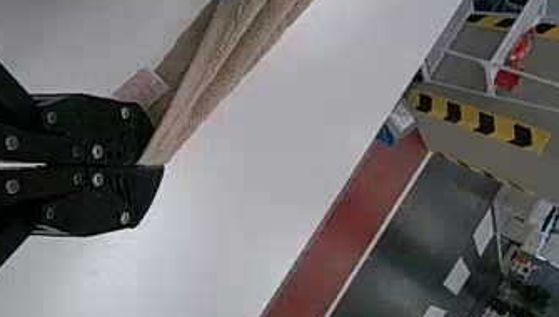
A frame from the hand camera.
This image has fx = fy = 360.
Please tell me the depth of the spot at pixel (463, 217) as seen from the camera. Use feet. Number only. 16.1
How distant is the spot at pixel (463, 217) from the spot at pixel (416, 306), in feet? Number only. 4.8
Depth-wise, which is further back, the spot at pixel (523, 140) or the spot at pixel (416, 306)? spot at pixel (416, 306)
